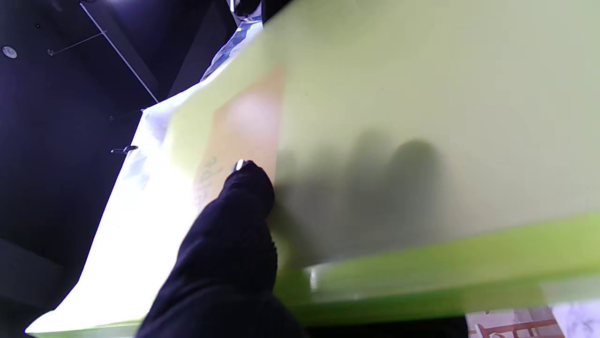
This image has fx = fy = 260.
What's the depth to point (590, 157)? Tell me briefly.
The picture puts point (590, 157) at a depth of 0.2 feet.
Estimate the real-world distance between point (84, 187) and point (63, 180). Tell me briefly.
As the crow flies, point (84, 187) to point (63, 180) is 0.5 feet.
Please identify which of point (129, 126) and point (84, 187) is nearest the camera. Use a full sentence.
Looking at point (129, 126) and point (84, 187), the camera sits closer to point (84, 187).
Compute the depth of point (25, 48) in camera coordinates. Tell me briefly.
The depth of point (25, 48) is 6.8 feet.
ok so point (494, 323) and point (63, 180), which one is further away from the camera in this shot
Use a full sentence.
Of the pair point (494, 323) and point (63, 180), the one farther out is point (63, 180).
What is the depth value of point (63, 175)? Tell me briefly.
Point (63, 175) appears at a camera distance of 6.8 feet.
Estimate the distance that separates point (129, 126) and point (25, 48). Tell me briefly.
Point (129, 126) and point (25, 48) are 3.1 feet apart.
